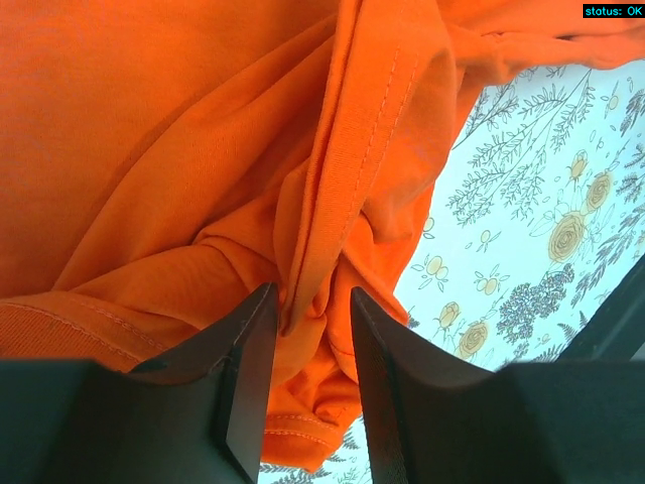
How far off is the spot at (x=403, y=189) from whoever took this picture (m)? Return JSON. {"estimate_m": 0.163}
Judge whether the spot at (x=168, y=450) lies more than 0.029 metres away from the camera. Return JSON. {"estimate": true}
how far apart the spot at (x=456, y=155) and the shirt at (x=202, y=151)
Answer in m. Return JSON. {"estimate_m": 0.145}
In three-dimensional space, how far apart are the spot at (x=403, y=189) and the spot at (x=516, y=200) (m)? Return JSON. {"estimate_m": 0.137}
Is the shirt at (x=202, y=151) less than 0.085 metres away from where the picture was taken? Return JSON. {"estimate": false}
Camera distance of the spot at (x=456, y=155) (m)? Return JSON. {"estimate_m": 0.224}
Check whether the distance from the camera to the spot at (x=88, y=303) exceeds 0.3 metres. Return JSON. {"estimate": false}
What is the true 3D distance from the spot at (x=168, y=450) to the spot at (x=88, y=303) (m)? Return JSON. {"estimate_m": 0.102}
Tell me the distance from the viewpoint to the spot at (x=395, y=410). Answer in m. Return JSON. {"estimate_m": 0.068}
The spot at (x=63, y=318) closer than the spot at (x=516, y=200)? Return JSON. {"estimate": true}
